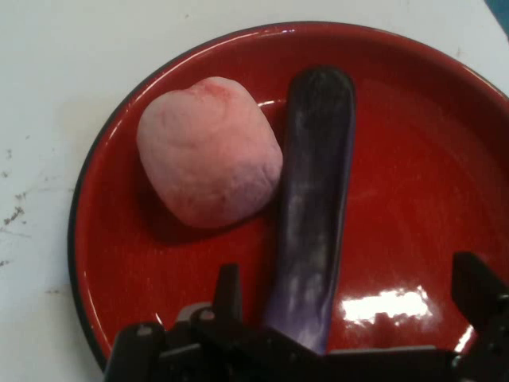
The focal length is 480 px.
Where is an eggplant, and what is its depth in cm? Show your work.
Location: (320, 129)
Endpoints: (281, 205), (344, 212)
Apparent size = sqrt((344 - 281)**2 + (212 - 205)**2) = 63 px
True size ~ 3.0 cm
Depth = focal length * true size / apparent size = 480 * 3.0 / 63 = 22.9 cm
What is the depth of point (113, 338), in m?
0.20
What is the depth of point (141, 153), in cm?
23.1
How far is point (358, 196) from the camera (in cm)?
26.7
